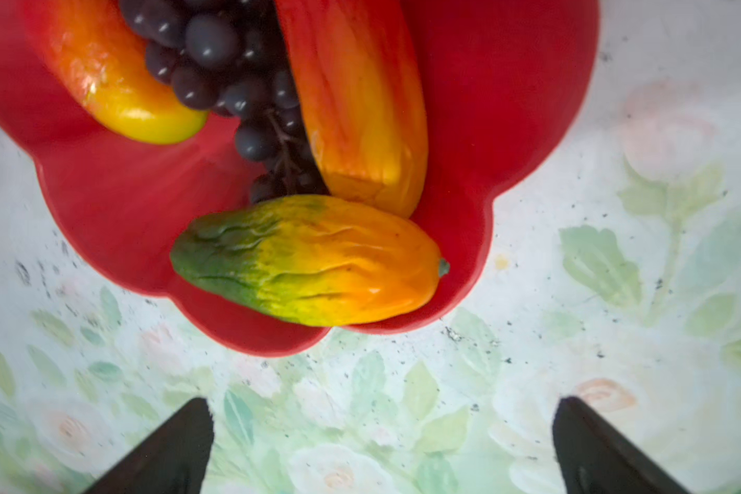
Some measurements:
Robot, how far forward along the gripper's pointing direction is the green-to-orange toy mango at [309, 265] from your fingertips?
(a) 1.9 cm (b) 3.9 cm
(b)
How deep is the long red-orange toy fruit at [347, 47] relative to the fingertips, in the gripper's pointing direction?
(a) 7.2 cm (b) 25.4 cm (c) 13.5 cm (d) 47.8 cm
(a)
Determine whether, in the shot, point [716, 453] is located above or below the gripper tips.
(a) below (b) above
(a)
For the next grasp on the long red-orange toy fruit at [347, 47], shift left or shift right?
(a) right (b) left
(b)
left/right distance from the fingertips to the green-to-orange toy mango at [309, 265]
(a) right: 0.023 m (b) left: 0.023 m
(b)
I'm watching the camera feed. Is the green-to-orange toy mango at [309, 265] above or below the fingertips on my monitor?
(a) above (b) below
(a)
